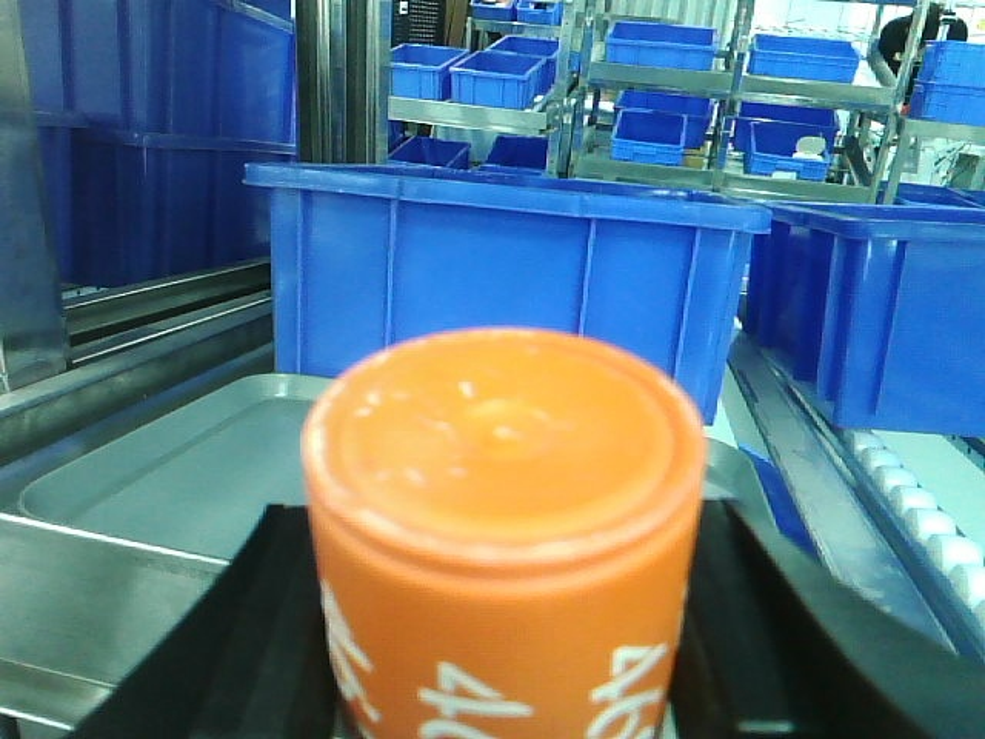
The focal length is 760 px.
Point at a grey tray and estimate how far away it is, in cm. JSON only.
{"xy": [170, 462], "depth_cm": 43.9}
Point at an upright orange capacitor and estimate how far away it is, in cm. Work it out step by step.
Location: (505, 462)
Opposite edges: (313, 534), (696, 534)
Apparent size = 696 - 313 = 383 px
Actual size ~ 4.0 cm
Distance = focal length * actual size / apparent size = 760 * 4.0 / 383 = 7.9 cm
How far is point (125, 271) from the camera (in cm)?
87.1
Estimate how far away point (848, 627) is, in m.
0.077
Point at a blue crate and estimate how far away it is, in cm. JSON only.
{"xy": [508, 262], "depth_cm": 52.2}
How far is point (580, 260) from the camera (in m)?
0.512
